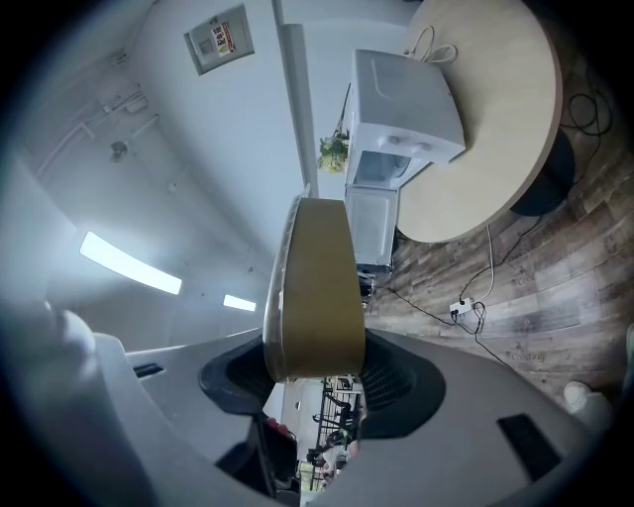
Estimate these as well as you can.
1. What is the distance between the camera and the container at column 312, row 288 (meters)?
0.086
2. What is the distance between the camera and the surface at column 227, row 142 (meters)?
1.247
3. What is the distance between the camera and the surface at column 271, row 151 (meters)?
1.383
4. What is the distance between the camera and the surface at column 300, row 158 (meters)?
1.489
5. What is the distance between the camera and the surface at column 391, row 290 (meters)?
2.331
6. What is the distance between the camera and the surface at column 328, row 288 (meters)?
0.087
